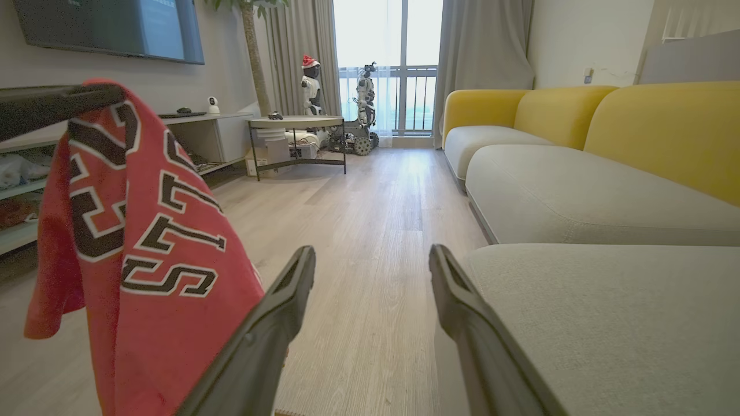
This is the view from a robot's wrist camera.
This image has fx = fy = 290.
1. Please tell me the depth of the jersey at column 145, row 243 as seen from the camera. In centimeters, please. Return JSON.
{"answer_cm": 17.3}
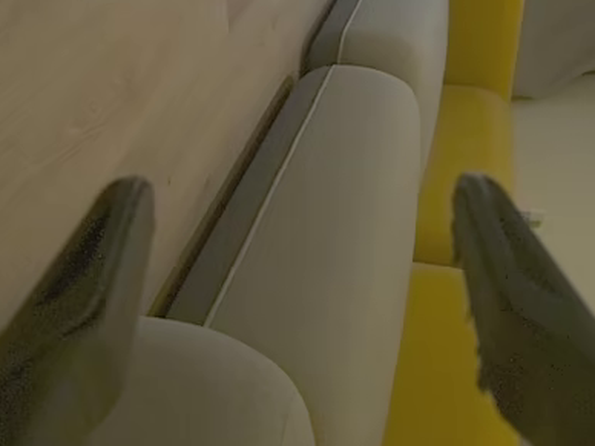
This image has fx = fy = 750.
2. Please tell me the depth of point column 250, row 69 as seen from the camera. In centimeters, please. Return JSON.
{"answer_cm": 159.6}
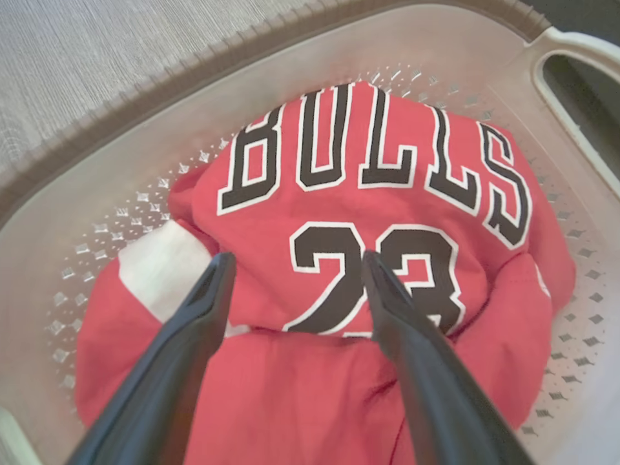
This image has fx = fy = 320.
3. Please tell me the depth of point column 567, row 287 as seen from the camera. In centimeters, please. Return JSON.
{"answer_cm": 17.6}
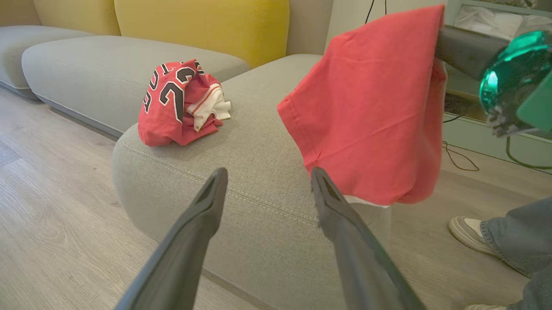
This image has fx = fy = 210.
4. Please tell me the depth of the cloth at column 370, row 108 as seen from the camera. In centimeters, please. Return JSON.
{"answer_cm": 16.9}
